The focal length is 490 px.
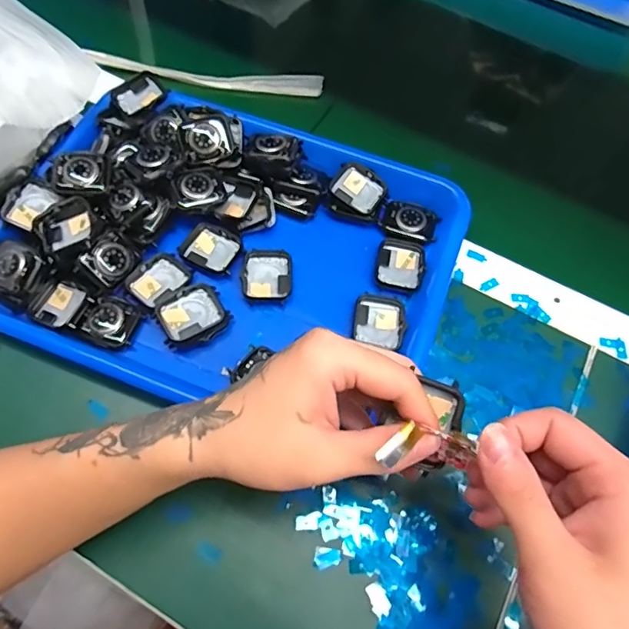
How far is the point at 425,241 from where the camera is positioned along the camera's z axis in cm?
39.9

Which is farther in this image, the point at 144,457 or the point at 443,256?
the point at 443,256

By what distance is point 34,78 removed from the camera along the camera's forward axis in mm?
377

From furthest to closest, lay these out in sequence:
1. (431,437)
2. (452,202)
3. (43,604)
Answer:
(43,604) > (452,202) > (431,437)

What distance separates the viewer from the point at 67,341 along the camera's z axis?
1.117ft

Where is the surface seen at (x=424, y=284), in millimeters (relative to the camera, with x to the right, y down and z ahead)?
(84, -23, 372)

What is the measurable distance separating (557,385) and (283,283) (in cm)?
21.7

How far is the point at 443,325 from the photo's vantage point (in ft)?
1.22

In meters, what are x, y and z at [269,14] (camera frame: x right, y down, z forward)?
(-0.076, -0.508, 0.824)

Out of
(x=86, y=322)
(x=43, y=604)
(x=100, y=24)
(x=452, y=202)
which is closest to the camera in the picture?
(x=86, y=322)

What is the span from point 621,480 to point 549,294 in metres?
0.22

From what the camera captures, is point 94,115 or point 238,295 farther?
point 94,115

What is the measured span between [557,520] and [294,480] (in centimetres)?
11.0

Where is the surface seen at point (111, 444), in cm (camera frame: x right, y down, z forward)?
(-10.3, 6.5, 24.5)

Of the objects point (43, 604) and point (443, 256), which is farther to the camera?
point (43, 604)

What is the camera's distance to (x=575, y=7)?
58.8cm

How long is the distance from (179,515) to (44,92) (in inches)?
13.18

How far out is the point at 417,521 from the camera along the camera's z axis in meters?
0.31

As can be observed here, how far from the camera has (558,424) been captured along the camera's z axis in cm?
22.0

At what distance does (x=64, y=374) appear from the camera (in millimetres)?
393

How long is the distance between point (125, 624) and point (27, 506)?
2.406ft

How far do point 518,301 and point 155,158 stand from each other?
30.6 centimetres

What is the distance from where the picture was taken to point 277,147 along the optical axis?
1.293 ft
